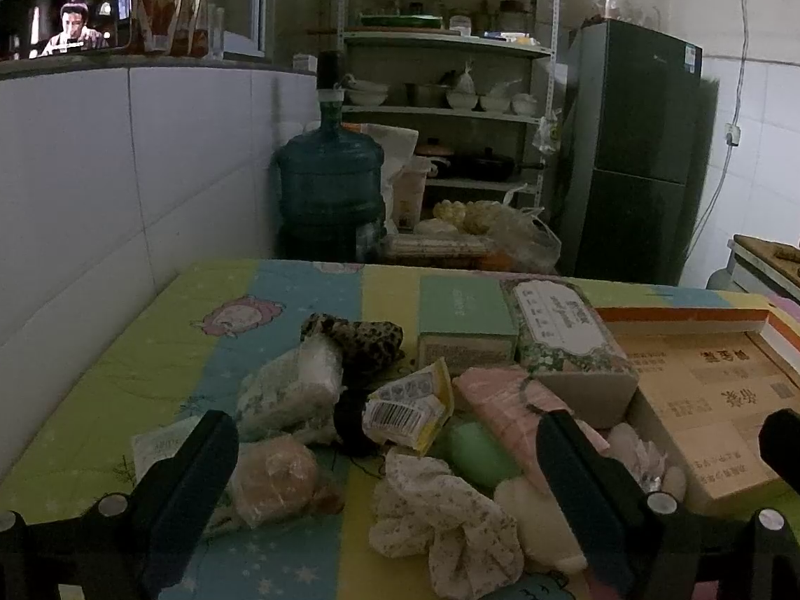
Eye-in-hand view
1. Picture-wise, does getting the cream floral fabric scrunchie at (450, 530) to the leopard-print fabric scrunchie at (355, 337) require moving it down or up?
up
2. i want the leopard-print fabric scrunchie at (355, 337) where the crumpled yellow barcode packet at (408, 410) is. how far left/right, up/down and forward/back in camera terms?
3.3 cm to the right, 3.7 cm down and 4.7 cm back
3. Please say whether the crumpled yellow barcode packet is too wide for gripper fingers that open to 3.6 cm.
yep
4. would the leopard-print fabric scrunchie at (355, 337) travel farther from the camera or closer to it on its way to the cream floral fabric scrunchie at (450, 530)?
closer
